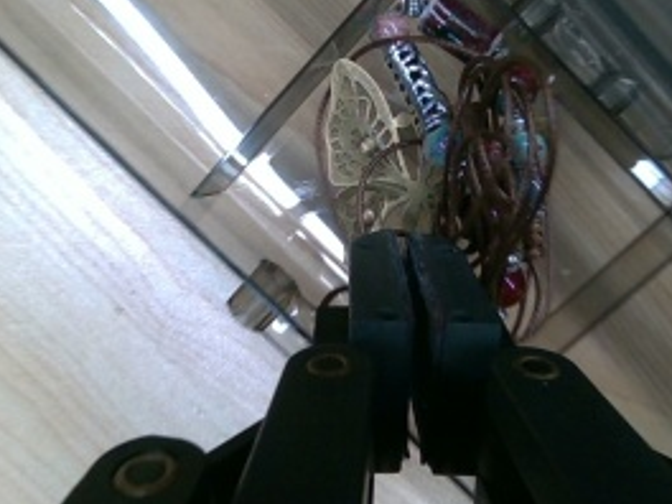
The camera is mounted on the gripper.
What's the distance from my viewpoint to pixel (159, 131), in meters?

0.150 m

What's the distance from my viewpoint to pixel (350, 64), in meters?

0.135 m

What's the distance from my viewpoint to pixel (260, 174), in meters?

0.150 m

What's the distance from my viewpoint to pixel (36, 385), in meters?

0.160 m

